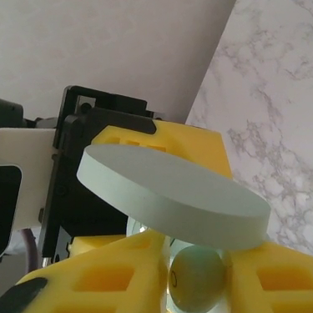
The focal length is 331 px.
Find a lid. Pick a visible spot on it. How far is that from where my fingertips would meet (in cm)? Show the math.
Where the fingertips would meet: at (196, 242), depth ≈ 9.3 cm
Lid: at (170, 190), depth ≈ 7.5 cm
Forward = object depth - fingertip depth = 7.5 - 9.3 = -1.8 cm
Right of the fingertips ≈ -0.6 cm
Down from the fingertips ≈ -1.9 cm
Distance = sqrt(forward^2 + right^2 + down^2) = sqrt((-1.8)^2 + (-0.6)^2 + (-1.9)^2) = 2.7 cm
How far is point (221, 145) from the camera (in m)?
0.137
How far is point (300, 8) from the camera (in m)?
0.526
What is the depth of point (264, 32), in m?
0.594
